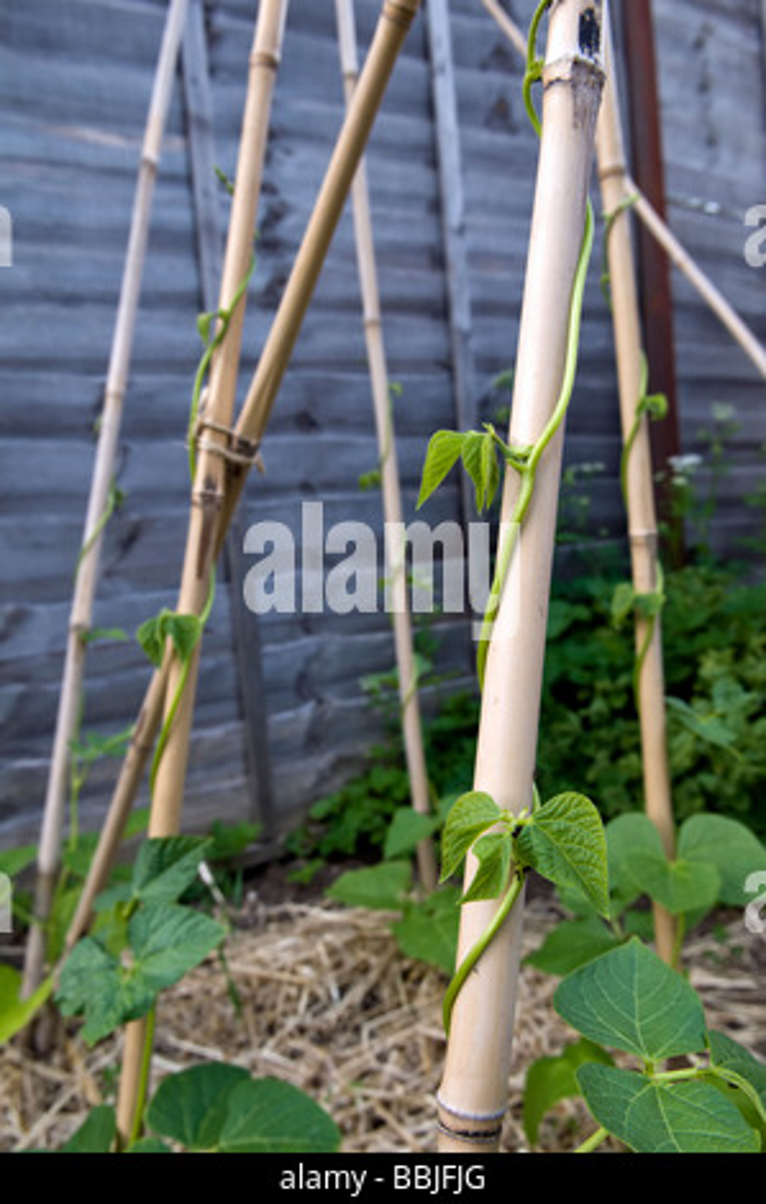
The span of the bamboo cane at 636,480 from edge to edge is 1.5 centimetres.
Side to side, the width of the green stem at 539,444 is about 0.3 centimetres.
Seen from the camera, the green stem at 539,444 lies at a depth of 46.7 centimetres.
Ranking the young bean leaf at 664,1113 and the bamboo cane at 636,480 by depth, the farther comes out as the bamboo cane.
